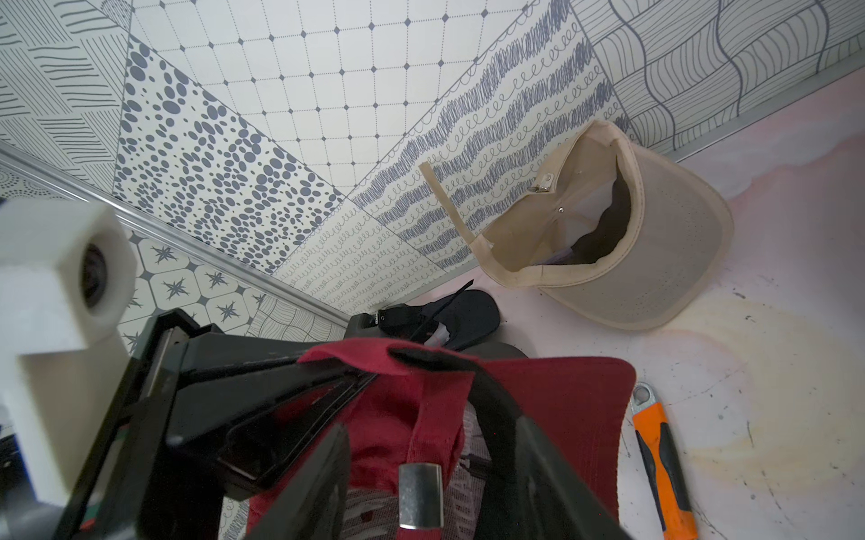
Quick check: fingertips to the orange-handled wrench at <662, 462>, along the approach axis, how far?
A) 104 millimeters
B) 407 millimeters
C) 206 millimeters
A
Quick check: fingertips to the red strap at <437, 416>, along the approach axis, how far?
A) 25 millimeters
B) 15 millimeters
A
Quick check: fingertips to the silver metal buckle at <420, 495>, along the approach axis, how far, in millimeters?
7 millimeters
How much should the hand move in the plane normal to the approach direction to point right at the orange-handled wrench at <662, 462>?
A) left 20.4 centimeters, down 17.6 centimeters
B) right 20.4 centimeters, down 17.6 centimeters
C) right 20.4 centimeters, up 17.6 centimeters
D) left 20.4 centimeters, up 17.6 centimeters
B
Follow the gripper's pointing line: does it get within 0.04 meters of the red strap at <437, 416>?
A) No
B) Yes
B
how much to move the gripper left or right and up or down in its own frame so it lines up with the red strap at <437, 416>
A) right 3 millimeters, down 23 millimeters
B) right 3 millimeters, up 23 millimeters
A
